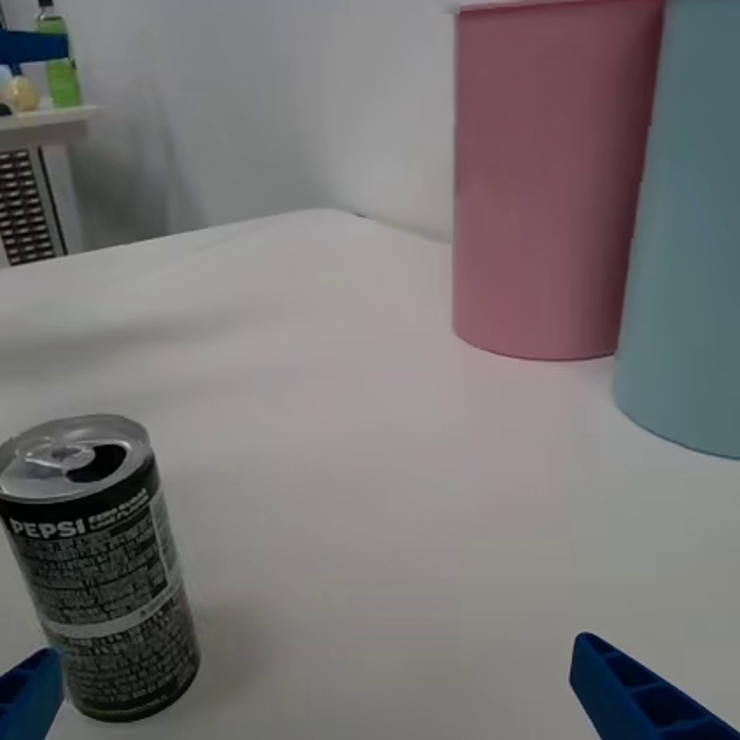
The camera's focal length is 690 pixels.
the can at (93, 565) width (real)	49 millimeters
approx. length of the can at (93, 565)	114 millimeters
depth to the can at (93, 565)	214 millimeters
